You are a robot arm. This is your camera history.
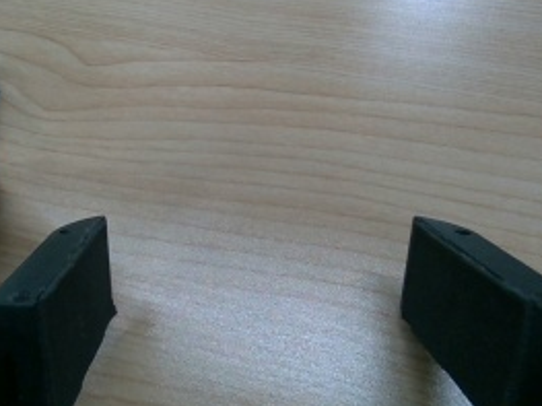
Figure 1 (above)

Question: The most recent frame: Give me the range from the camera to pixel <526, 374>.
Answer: roughly 6.6 centimetres

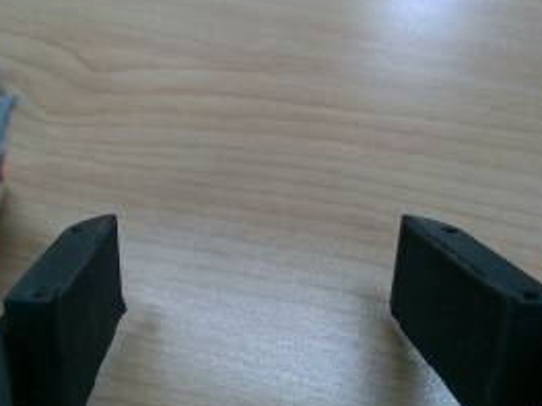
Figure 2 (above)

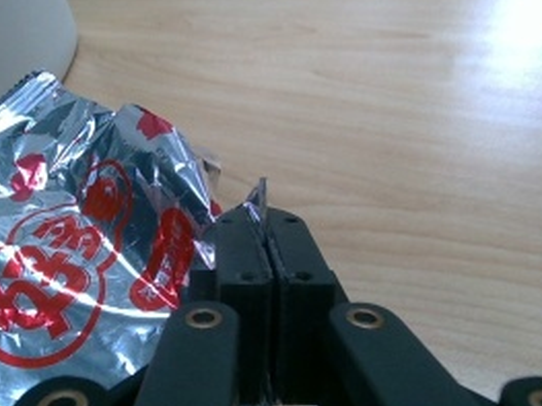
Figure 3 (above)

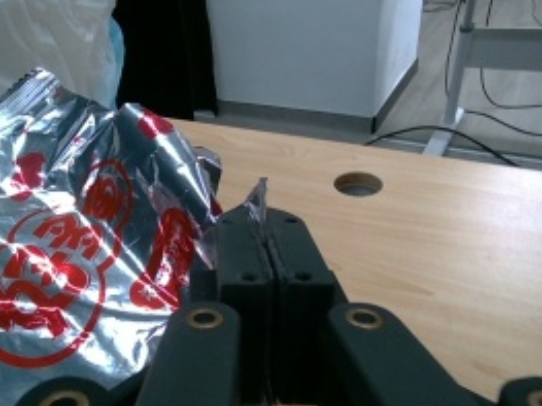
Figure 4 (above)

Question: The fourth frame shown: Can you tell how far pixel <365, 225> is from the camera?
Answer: roughly 42.9 centimetres

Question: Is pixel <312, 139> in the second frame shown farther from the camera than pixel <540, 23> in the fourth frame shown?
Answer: nope

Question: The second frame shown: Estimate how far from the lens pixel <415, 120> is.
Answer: roughly 15.3 centimetres

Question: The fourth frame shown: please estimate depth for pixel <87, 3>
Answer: roughly 27.3 centimetres

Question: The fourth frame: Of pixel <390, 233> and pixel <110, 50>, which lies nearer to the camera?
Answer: pixel <110, 50>

